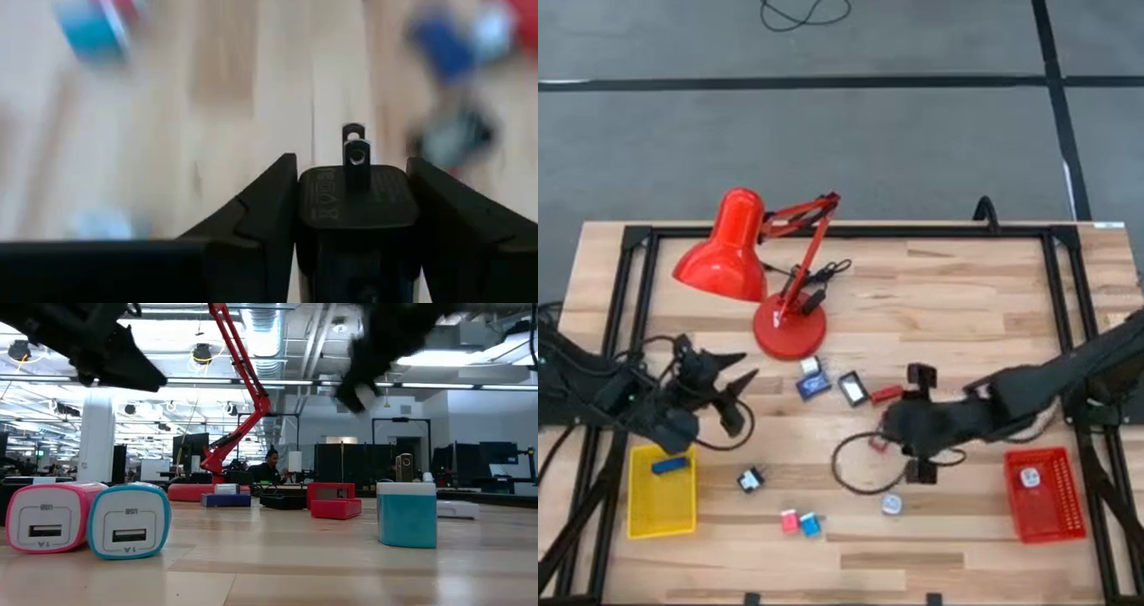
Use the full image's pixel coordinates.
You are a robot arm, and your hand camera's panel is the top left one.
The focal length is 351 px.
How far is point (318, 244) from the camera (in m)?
0.08
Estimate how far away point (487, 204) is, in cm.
7.3
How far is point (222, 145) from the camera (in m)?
0.24
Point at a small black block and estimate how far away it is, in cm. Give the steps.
Position in the image: (357, 202)
Edges: (299, 213), (418, 213)
Span in pixels = 418 - 299 = 119 px
Physical span: about 2.7 cm
Depth = focal length * physical span / span in pixels = 351 * 2.7 / 119 = 8.0 cm
